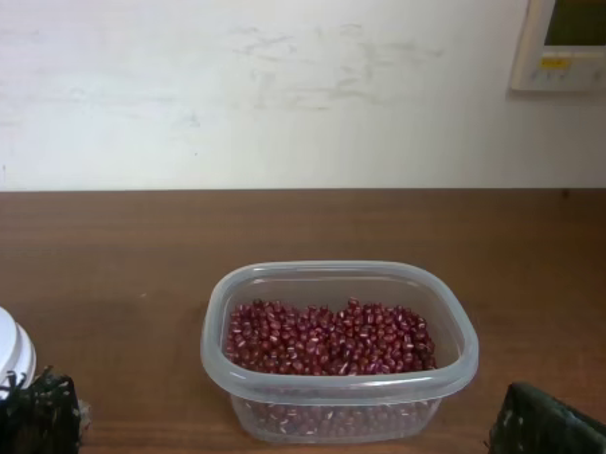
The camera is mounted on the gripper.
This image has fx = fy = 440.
Would a ruler show the bowl at (375, 407) as wider than 80 mm? Return a boolean.
true
What's the range from the camera to the bowl at (375, 407)?
243 mm
